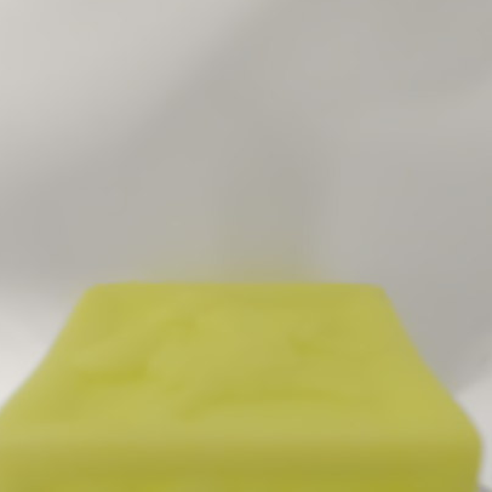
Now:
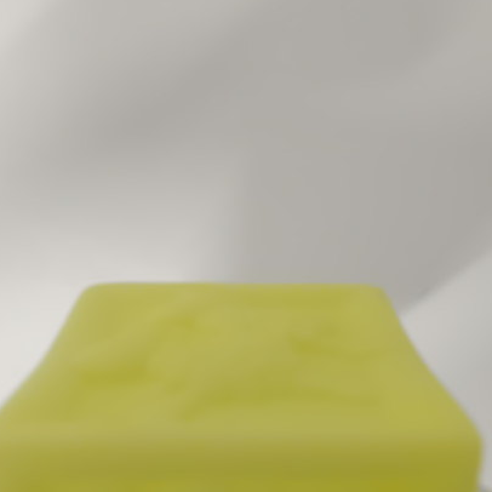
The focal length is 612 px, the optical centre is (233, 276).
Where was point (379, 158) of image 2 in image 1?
[429, 183]
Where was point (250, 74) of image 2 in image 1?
[252, 69]
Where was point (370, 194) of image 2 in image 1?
[415, 232]
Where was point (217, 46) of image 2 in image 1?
[207, 30]
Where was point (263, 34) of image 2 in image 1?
[271, 13]
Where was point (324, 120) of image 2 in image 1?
[354, 132]
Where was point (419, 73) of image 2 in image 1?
[488, 67]
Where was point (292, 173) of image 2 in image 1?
[310, 204]
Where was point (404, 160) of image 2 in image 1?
[463, 186]
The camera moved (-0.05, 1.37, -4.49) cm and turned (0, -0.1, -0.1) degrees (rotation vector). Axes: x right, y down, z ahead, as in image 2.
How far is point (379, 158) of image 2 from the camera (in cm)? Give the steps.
Match in image 1: (429, 183)
Lens distortion: small
Without the rotation = (429, 183) rotated by (0, 0.1, 0.1) degrees = (430, 183)
Parallax in x = 430 - 379 = 51 px
Pixels from centre = 430 - 233 = 197 px
Depth = (focal length * move right - pixels from centre * move ahead) / parallax = (612 * (-0.05) - 197 * (-4.49)) / 51 = (-30.6 - (-884.53)) / 51 = 853.93 / 51 = 16.7 cm
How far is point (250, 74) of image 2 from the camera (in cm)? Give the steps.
Match in image 1: (252, 69)
Lens distortion: small
Without the rotation = (252, 69) rotated by (0, 0.1, 0.1) degrees = (253, 69)
Parallax in y = 69 - 74 = -5 px, too small to triangulate
Depth: about 16.1 cm
